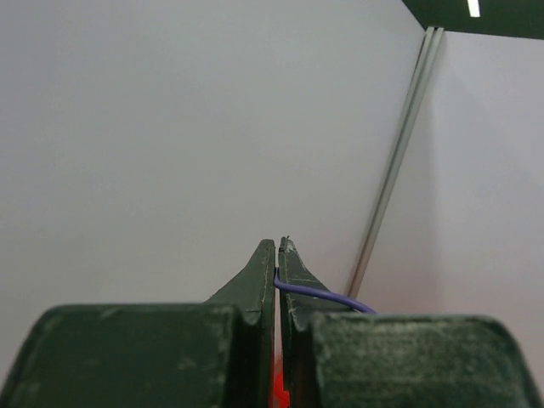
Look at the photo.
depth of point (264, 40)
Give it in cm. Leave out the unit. 43.4
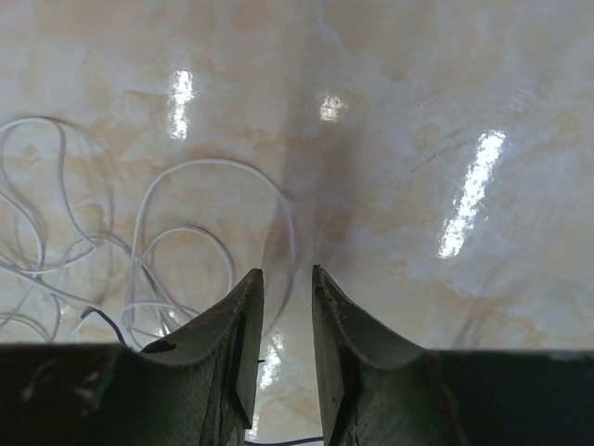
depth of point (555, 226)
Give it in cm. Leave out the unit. 13.0
